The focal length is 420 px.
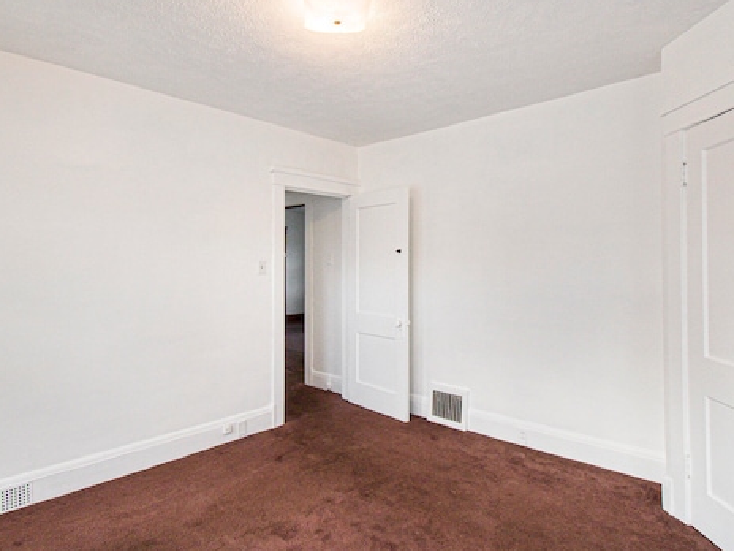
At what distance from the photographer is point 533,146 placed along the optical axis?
3095mm

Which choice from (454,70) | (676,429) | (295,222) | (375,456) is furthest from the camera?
(295,222)

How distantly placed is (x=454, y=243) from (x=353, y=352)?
1.59 m

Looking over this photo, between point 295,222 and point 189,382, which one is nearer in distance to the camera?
point 189,382

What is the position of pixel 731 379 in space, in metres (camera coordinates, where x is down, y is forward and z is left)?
(0.49, 1.79, -1.72)

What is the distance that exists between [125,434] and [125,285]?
1008 millimetres

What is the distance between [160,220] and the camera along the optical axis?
3185 mm

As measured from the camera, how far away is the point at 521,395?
3215 mm

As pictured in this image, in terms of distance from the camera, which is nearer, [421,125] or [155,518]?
[155,518]

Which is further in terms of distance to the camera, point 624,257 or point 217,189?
point 217,189

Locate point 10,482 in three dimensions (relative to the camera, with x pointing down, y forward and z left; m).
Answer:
(1.17, 2.66, 2.01)

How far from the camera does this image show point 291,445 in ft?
11.2

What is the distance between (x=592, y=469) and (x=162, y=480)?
2904 millimetres

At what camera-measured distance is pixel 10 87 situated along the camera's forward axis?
2631 mm

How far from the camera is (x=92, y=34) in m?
2.34

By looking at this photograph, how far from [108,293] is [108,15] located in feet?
5.51

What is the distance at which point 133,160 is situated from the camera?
3.06m

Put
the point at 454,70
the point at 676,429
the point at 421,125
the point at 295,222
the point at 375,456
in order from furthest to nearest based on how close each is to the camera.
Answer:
1. the point at 295,222
2. the point at 421,125
3. the point at 375,456
4. the point at 454,70
5. the point at 676,429

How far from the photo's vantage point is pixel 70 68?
280 cm

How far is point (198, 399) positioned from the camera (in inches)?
133

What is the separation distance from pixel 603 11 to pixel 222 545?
3247 millimetres

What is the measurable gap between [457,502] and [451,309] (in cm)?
163

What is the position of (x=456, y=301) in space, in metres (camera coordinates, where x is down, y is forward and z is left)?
(0.23, 3.66, -0.82)
